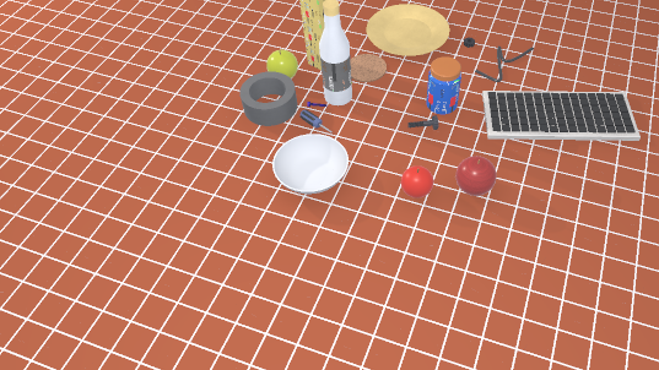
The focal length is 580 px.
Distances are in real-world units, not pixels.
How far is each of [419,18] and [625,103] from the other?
51.6 centimetres

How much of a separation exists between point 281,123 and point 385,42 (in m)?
0.334

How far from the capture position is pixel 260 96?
126.0 centimetres

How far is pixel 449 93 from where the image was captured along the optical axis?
1141 mm

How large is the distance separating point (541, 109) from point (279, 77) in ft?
1.807

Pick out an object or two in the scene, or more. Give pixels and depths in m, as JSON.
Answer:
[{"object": "keyboard", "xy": [558, 115], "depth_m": 1.145}, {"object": "plate", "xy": [408, 30], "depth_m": 1.367}, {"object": "bowl", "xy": [311, 163], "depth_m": 1.132}, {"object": "box", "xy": [313, 17], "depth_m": 1.197}]

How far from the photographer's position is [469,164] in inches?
40.21

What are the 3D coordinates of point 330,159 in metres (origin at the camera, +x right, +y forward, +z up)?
(0.004, 1.129, 0.050)

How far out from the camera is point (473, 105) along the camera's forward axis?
1.203 m

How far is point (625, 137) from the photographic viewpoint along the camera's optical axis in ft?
3.627

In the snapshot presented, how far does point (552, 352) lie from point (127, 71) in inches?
41.97

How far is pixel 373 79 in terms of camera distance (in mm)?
1269

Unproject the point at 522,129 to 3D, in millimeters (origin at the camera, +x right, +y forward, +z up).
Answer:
(387, 1130, 113)

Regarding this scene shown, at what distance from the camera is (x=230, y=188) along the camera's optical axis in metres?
1.114

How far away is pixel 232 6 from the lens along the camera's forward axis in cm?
147.4
